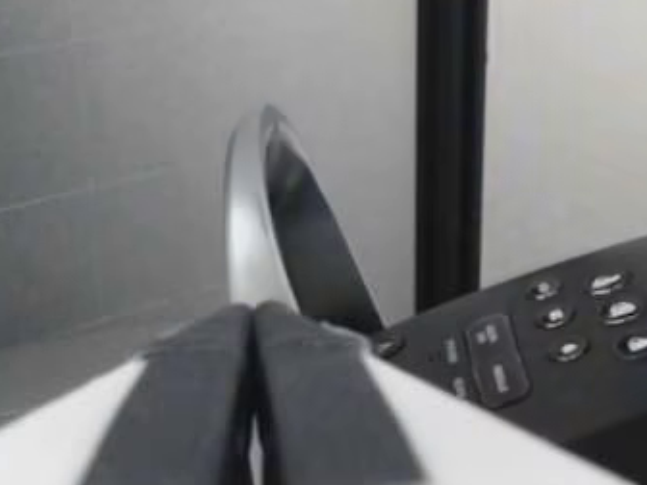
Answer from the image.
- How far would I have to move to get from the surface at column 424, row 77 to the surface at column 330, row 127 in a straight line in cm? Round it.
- 4cm
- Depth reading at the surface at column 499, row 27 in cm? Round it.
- 46cm
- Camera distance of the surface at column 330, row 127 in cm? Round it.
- 44cm
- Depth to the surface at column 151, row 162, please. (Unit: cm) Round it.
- 40cm
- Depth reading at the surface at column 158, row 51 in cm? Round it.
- 39cm
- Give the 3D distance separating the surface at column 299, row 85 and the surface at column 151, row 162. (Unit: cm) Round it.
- 6cm
